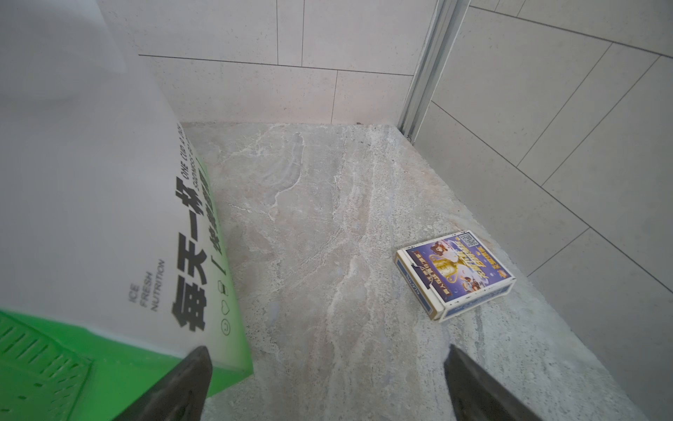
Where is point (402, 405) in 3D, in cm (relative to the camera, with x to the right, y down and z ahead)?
(5.0, 11.1, 15.4)

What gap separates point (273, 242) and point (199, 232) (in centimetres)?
9.8

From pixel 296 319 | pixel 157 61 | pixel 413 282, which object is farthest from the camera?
pixel 157 61

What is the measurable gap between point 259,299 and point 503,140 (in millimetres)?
347

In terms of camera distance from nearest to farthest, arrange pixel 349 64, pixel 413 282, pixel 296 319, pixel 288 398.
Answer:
pixel 288 398 < pixel 296 319 < pixel 413 282 < pixel 349 64

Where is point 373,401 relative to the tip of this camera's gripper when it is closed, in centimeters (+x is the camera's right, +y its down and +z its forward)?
(3.0, 5.8, 5.9)

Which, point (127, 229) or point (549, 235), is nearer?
point (127, 229)

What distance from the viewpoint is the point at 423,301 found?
0.658 ft

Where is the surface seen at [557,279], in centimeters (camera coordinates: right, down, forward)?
(25.6, 5.8, 26.0)

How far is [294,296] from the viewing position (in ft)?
0.652

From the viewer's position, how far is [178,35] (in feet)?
1.042

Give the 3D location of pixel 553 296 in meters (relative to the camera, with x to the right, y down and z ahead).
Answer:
(0.257, 0.076, 0.265)

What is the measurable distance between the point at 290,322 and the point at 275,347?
0.064 feet

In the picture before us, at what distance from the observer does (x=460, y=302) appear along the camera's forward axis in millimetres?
191

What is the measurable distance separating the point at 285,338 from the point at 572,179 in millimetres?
315

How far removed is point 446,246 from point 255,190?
21.9 cm

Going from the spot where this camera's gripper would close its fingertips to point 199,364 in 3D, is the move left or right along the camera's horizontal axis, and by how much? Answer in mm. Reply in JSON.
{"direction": "left", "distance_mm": 46}

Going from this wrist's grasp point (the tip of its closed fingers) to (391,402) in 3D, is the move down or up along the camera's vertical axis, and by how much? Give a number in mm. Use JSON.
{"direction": "down", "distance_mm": 59}

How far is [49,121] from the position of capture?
0.077 meters

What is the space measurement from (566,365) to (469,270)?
0.093 meters

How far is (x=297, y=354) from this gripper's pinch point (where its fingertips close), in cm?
8.5

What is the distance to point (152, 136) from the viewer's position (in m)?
0.134

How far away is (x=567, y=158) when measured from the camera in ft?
0.802

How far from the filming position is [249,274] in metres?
0.208

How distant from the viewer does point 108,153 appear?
0.097 m

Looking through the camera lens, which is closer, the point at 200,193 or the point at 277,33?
the point at 200,193

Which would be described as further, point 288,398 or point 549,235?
point 549,235
